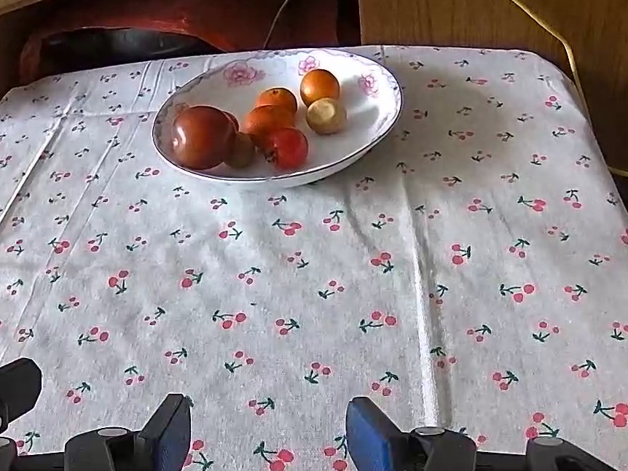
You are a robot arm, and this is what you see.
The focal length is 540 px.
1. Measure the brownish fruit near (203,136) to the cherry-print cloth near (467,278), straight line.
0.182 metres or so.
2. The brownish fruit near (203,136): how wide?
That'd be about 0.040 metres.
3. Give me the range from the camera to the brownish fruit near (203,136).
The depth is 0.335 metres.
4. How far away from the viewer does the cherry-print cloth near (467,278) sit?
About 0.286 metres.
5. Depth to the floral white plate near (369,90), please.
Looks like 0.399 metres.
